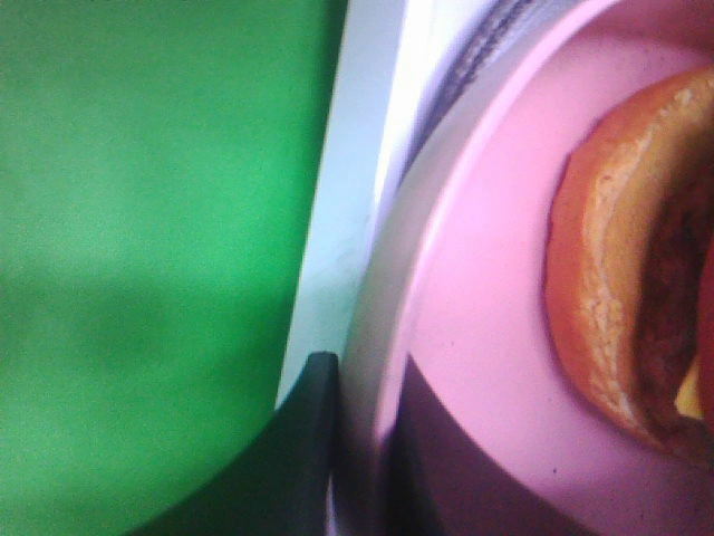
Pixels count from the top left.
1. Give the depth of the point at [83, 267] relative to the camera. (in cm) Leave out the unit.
13.9
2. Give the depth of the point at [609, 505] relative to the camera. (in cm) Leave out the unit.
16.8
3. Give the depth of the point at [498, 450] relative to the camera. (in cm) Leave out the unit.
15.0
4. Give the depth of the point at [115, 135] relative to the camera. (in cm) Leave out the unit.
13.7
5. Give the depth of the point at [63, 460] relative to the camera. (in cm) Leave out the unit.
14.1
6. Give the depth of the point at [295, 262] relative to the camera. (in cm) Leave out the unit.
16.7
